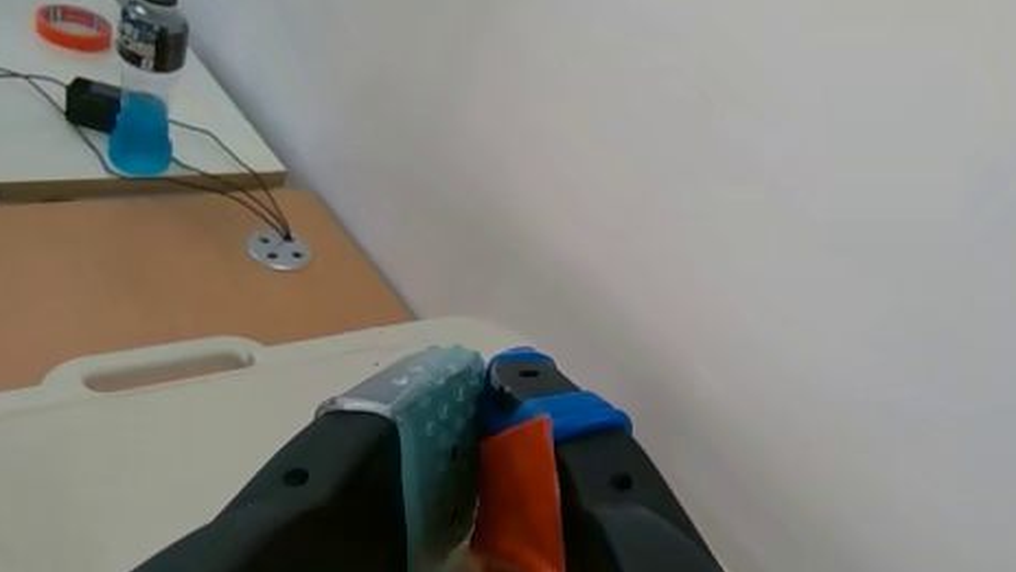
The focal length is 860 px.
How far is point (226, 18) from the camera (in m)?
1.181
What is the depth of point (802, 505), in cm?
69.6
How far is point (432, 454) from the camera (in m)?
0.112
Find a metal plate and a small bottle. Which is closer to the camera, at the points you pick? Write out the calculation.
Metal plate: pixel (279, 255), depth ≈ 99.3 cm
Small bottle: pixel (152, 36), depth ≈ 88.1 cm
Comparison: 88.1 < 99.3
Closer: small bottle
